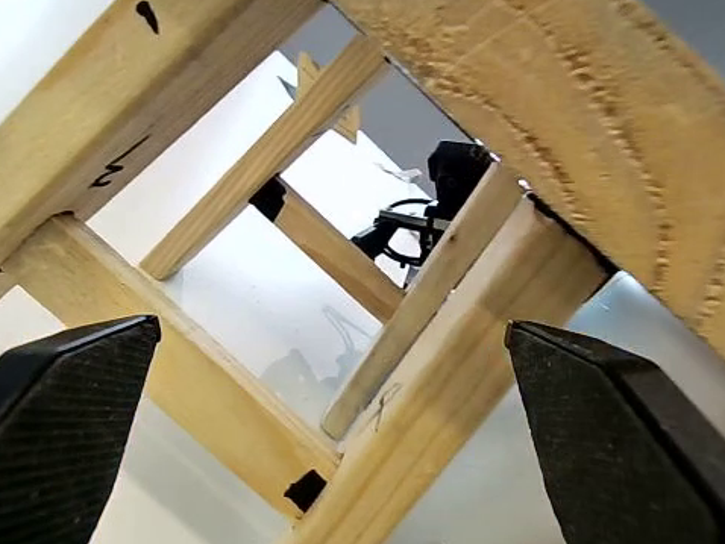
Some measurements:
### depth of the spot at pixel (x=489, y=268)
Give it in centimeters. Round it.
12

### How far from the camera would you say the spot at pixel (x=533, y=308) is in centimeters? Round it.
11

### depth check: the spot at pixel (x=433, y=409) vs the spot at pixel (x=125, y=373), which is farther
spot at pixel (x=433, y=409)

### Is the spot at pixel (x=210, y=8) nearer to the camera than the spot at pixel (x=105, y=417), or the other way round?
spot at pixel (x=105, y=417)

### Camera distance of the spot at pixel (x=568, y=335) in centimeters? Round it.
9

